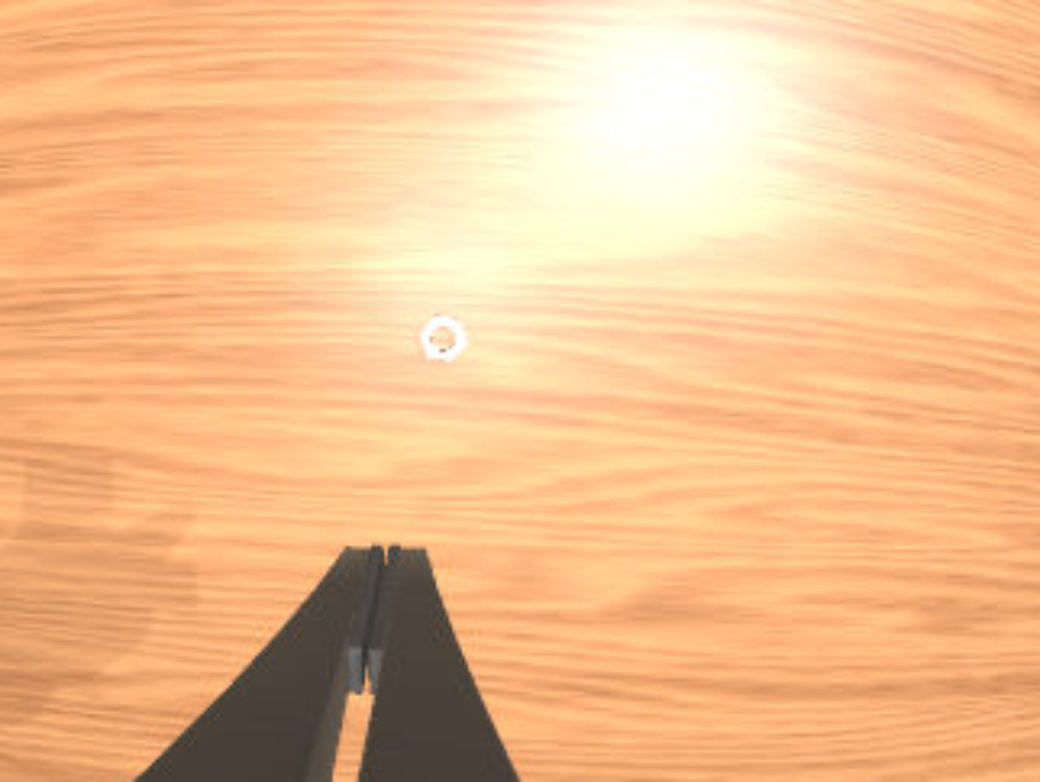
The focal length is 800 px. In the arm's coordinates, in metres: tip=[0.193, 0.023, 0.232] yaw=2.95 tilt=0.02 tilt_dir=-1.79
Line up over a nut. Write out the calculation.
Nut: pixel (431, 347)
Going straight down, the gripper lands at: (430, 353)
Error right in the picture ≈ 0.000 m
Error up in the picture ≈ 0.003 m
Picture right, in the arm's axes = (cos(yaw), sin(yaw)) = (cos(2.95), sin(2.95)) = (-0.982, 0.190)
Picture up, in the arm's axes = (-sin(yaw), cos(yaw)) = (-0.190, -0.982)
Move = error right × picture right + error up × picture up = 0.000 × (-0.982, 0.190) + 0.003 × (-0.190, -0.982) = (-0.001, -0.003) m
Goal = tip + move = (0.193, 0.023) + (-0.001, -0.003) = (0.192, 0.020) m
Distance to move = √((-0.001)² + (-0.003)²) = 0.003 m
Lined up before moving (within 0.02 m)? 0.003 < 0.02, so yes
